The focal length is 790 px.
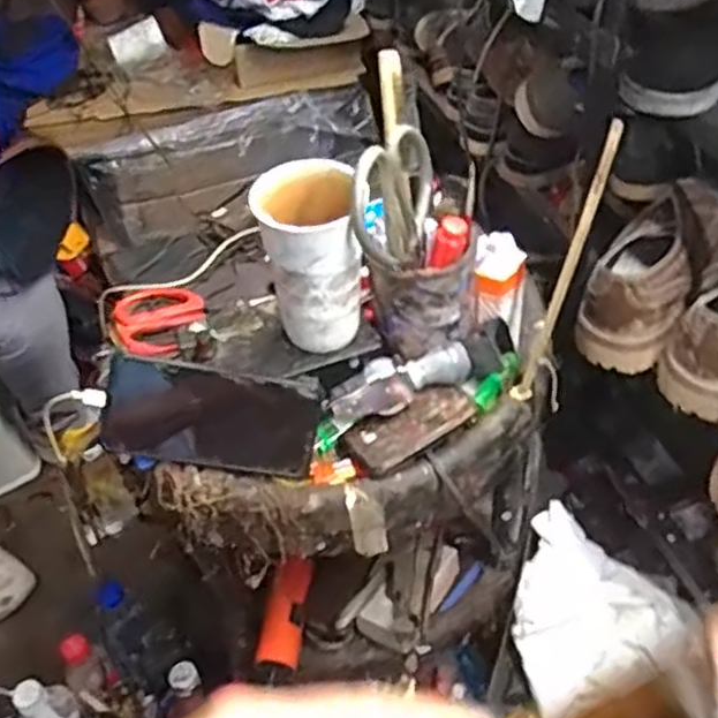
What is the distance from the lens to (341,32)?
1194 millimetres

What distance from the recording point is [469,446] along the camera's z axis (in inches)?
24.28

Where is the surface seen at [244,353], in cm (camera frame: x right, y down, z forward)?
(-9.5, -0.6, 65.6)

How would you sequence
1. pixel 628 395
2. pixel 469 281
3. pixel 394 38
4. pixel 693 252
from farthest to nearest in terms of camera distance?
pixel 394 38 > pixel 628 395 > pixel 693 252 > pixel 469 281

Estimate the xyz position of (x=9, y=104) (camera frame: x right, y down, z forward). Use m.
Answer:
(-0.571, -0.417, 1.263)

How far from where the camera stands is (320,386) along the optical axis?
2.069 feet

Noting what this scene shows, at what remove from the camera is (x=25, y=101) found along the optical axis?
1273 millimetres

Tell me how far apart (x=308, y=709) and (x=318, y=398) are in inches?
14.81

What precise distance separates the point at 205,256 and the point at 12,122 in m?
0.683

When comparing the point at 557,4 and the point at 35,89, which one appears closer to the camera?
the point at 557,4

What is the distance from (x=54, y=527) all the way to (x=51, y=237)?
45.8cm

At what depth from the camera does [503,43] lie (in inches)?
36.90

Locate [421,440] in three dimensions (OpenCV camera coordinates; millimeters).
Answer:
(47, 61, 605)

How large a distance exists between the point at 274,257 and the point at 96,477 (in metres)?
0.240

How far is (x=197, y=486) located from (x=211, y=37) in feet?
2.460

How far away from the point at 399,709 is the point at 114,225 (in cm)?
118.4

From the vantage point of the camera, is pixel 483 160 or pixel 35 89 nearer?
pixel 483 160

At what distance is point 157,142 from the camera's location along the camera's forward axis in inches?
48.87

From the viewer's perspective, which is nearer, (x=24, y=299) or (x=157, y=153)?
(x=24, y=299)

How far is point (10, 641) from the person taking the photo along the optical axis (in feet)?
3.742

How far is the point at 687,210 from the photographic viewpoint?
692 millimetres

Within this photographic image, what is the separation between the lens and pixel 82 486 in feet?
2.127

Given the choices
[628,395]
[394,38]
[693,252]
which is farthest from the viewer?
[394,38]
